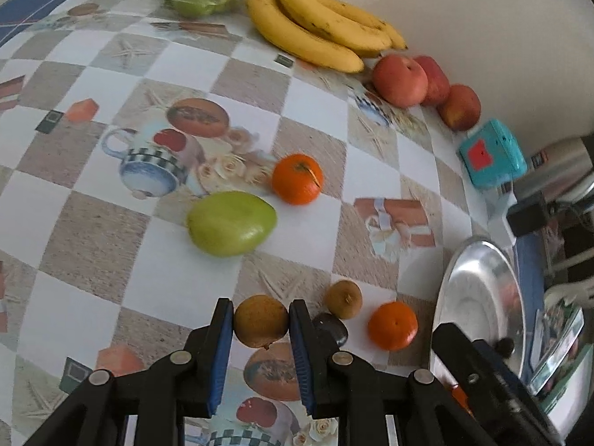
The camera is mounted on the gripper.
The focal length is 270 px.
Q: Find the true width of the green mango at <227, 223>.
[1] 6 cm
[2] 4 cm
A: [2] 4 cm
Q: Determine the distance from the green mango at <227, 223> to the small brown round fruit at <261, 319>.
[1] 6 cm
[2] 3 cm
A: [1] 6 cm
Q: Figure out the length of the green mango at <227, 223>.
[1] 3 cm
[2] 9 cm
[3] 15 cm
[4] 5 cm
A: [4] 5 cm
